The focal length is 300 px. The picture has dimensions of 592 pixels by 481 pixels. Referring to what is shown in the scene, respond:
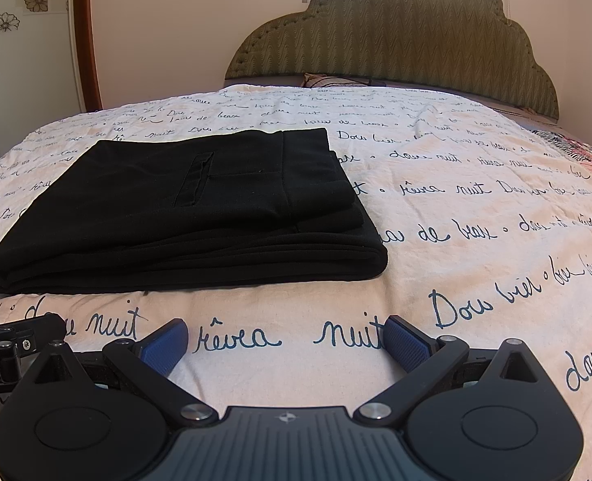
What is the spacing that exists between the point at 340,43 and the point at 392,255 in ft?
4.53

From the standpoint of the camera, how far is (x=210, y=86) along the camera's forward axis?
131.8 cm

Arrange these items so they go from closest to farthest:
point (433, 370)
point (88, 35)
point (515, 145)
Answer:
1. point (433, 370)
2. point (515, 145)
3. point (88, 35)

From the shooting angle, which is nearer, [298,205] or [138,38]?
[298,205]

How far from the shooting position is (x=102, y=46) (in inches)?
43.20

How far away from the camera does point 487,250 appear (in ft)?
0.59

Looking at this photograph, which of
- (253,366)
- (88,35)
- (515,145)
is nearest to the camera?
(253,366)

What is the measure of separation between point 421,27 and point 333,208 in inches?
59.17

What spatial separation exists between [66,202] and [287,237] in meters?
0.18

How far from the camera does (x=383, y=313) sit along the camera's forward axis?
146 millimetres

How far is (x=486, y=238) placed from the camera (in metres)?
0.19

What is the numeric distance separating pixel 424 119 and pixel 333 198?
1.199 feet

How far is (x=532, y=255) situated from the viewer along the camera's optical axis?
172mm

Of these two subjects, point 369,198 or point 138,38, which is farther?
point 138,38

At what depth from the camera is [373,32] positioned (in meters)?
1.15

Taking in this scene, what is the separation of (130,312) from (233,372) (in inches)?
2.60

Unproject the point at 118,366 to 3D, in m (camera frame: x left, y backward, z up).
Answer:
(0.048, -0.067, -0.034)

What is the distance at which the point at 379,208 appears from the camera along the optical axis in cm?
21.4

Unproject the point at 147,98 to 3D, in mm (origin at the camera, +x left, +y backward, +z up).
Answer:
(759, -1320, 742)

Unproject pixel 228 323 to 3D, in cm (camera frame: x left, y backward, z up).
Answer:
(3.2, -14.0, -4.0)

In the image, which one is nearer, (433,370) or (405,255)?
(433,370)

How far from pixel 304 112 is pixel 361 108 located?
0.375 feet

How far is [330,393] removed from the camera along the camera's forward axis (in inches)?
4.36
